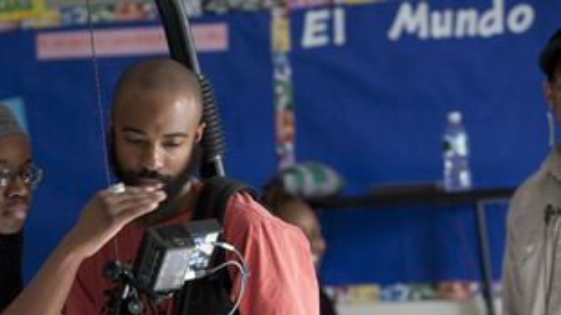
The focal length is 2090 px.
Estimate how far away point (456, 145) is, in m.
6.42
